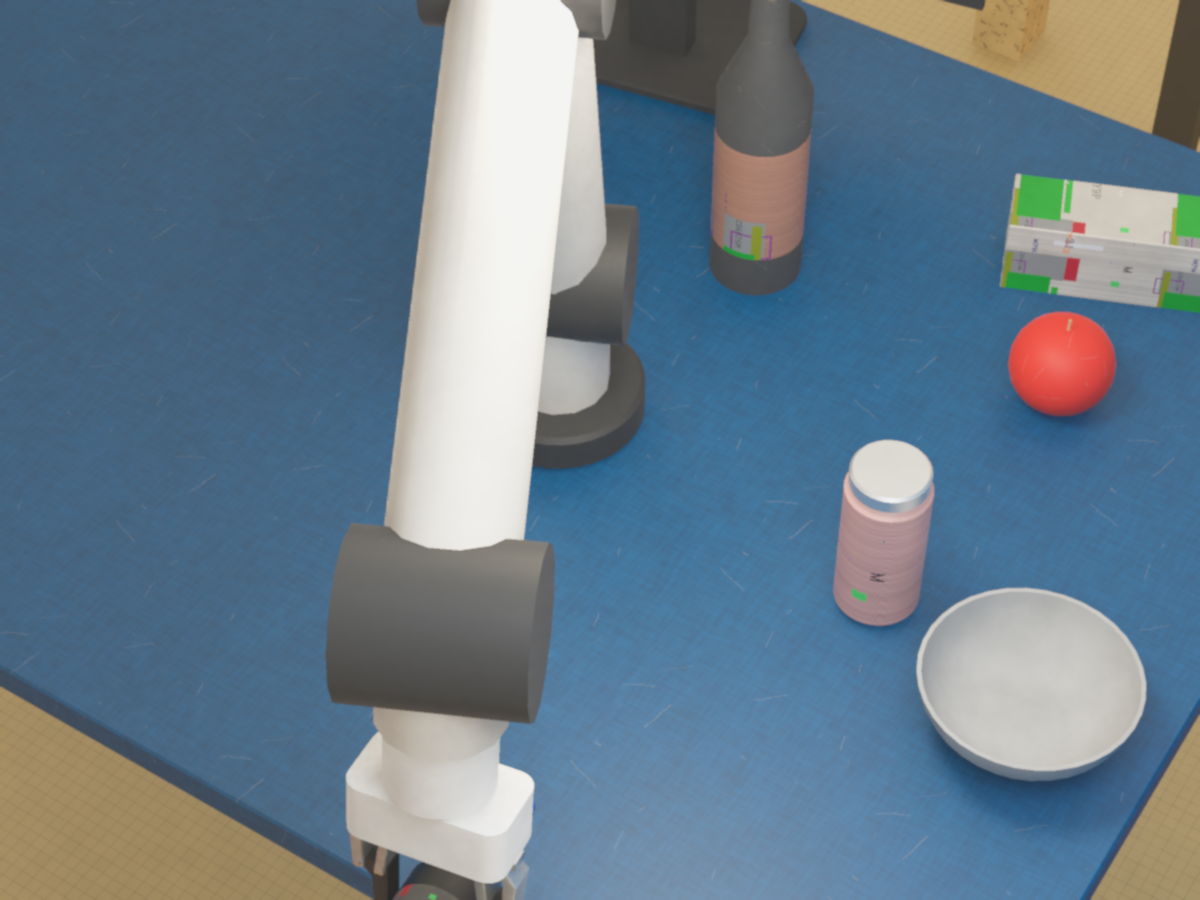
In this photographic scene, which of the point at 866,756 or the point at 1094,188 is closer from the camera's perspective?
the point at 866,756

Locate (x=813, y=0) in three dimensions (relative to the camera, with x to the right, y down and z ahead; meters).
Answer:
(0.321, -0.676, 3.775)

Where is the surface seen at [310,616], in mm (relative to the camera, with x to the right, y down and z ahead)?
(-212, 122, 1842)

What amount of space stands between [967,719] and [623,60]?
2.503 ft

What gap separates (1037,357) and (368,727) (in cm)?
58.7

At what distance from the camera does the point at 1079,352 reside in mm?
1921

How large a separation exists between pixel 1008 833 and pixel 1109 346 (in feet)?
1.394

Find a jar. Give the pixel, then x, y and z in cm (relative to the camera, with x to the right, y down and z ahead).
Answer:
(883, 532), at (19.8, 5.8, 175.0)

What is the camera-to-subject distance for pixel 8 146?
2.194m

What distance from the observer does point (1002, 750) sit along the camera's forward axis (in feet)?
5.756

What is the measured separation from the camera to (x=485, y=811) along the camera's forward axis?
4.834ft

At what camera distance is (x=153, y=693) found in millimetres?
1795

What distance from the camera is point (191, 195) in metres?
2.151

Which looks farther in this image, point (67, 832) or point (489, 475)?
point (67, 832)

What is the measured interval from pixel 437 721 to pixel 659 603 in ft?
1.521

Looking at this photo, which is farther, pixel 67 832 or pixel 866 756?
pixel 67 832

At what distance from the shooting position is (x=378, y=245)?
6.916ft

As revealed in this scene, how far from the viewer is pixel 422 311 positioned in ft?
4.716
